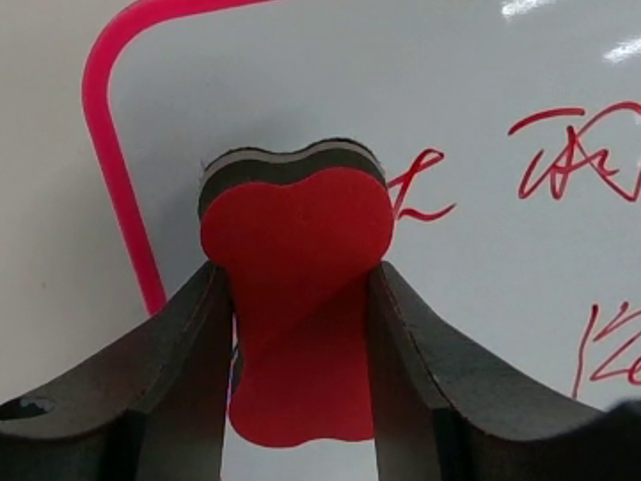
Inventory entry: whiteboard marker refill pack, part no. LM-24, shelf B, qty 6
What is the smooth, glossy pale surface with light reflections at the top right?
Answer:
It's a whiteboard.
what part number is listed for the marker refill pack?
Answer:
The marker refill pack is listed as part no. LM-24.
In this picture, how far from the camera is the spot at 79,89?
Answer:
34.1 centimetres
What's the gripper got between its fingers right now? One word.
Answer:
Eraser
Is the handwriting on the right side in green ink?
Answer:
No, it's in red.
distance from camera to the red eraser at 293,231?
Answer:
13.5 centimetres
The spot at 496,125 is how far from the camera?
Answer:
17.8 centimetres
